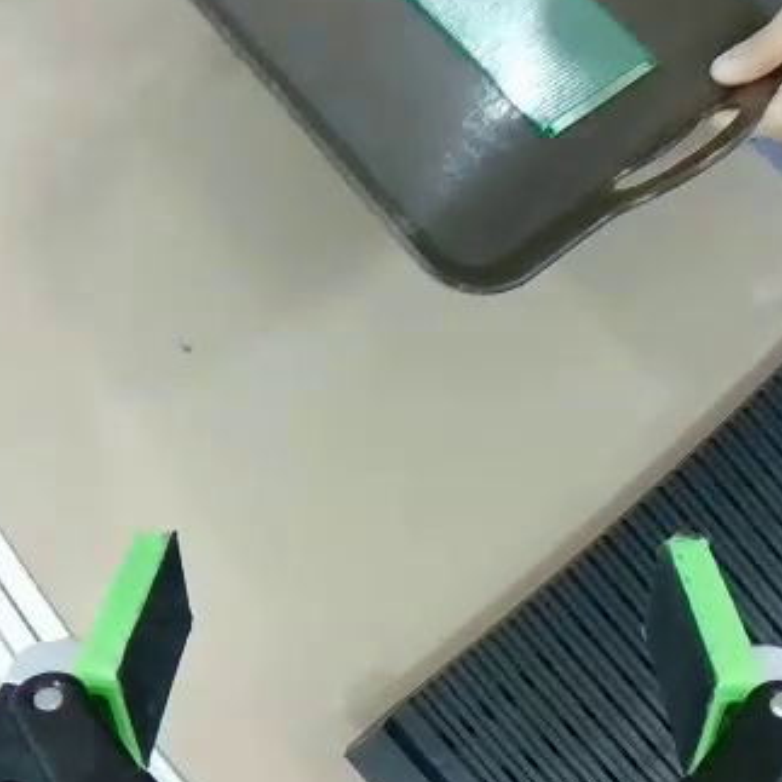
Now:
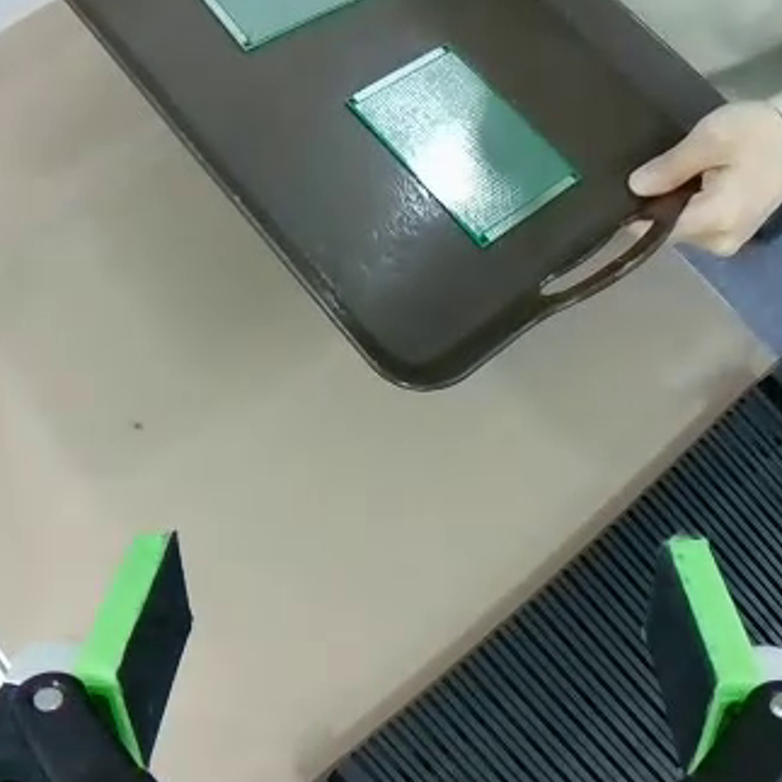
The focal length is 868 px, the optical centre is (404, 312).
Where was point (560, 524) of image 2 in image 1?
[637, 452]
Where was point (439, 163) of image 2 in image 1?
[500, 48]
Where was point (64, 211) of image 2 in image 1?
[107, 127]
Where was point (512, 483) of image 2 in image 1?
[585, 407]
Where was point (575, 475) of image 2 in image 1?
[653, 399]
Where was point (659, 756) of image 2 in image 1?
hidden
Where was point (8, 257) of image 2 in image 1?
[49, 177]
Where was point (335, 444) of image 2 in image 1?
[395, 365]
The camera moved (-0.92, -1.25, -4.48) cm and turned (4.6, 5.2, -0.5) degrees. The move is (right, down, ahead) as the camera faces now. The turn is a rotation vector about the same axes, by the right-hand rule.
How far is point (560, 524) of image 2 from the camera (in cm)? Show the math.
Match in image 1: (637, 452)
Lens distortion: small
With the camera's turn undone = (637, 452) rotated by (-4.6, -5.2, 0.5) degrees = (556, 523)
Shift in x = 556 - 560 = -4 px, too small to triangulate
Estimated depth ~ 60.3 cm
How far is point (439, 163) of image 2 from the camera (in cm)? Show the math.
Match in image 1: (500, 48)
Lens distortion: too large to triangulate
Estimated depth ~ 47.6 cm
